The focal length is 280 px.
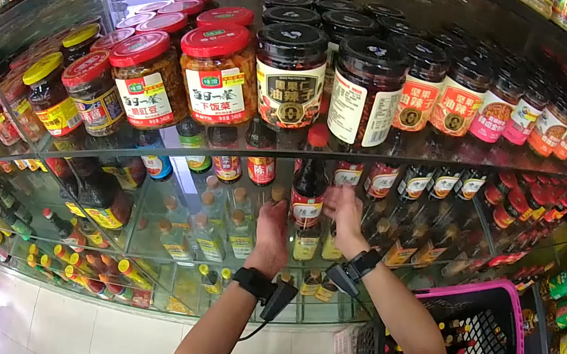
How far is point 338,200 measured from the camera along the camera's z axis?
530 mm

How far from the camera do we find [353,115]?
0.796 feet

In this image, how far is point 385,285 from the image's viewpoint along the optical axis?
39.3cm

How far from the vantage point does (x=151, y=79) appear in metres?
0.235

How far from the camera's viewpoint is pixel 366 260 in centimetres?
42.5

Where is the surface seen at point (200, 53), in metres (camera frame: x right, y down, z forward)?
(-0.073, -0.112, 0.223)

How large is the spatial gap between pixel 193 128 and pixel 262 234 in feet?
0.877

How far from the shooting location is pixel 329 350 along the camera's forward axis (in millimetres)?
1236

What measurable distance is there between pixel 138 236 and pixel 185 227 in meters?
0.292

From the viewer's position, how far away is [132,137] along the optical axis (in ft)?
1.692

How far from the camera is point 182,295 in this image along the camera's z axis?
1.083 meters

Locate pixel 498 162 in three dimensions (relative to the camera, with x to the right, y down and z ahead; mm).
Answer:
(497, -38, 499)

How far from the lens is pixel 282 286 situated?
0.406 m

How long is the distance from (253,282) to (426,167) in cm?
41.4

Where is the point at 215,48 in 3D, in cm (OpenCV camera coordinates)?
(-6.0, -11.6, 22.6)

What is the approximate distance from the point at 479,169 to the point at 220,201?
0.666 metres
